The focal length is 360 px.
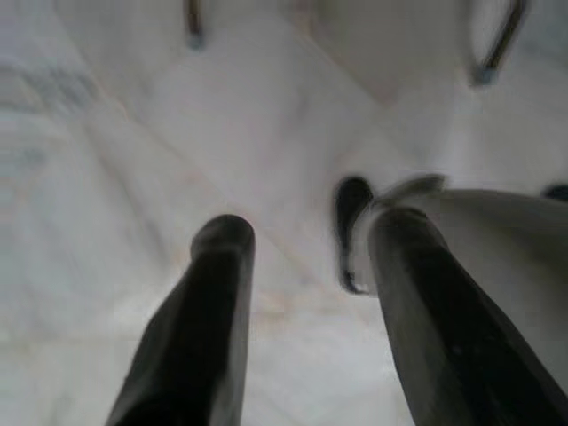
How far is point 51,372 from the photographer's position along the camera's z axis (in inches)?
24.68

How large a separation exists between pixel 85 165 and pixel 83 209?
0.237 feet

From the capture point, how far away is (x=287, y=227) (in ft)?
1.853

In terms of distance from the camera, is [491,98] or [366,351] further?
[366,351]

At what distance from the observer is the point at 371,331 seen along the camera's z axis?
22.46 inches

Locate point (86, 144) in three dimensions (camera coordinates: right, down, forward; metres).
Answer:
(-0.323, -0.108, 0.573)

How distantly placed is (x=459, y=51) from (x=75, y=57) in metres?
0.577

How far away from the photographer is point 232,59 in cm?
53.4

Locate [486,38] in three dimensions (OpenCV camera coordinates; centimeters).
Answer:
(28.2, -24.4, 50.1)

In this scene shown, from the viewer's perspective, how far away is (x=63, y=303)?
611 mm

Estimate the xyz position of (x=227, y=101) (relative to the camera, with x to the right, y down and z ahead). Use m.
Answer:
(-0.090, -0.167, 0.544)

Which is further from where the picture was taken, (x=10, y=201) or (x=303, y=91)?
(x=10, y=201)

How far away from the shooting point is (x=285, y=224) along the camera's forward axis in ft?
1.851

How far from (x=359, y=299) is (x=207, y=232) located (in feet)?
1.687

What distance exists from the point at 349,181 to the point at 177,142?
0.896ft

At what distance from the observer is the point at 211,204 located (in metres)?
0.570

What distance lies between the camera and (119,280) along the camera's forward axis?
59.9cm

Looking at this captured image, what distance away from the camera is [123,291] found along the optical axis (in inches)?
23.64

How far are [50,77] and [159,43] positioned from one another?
18.9 cm
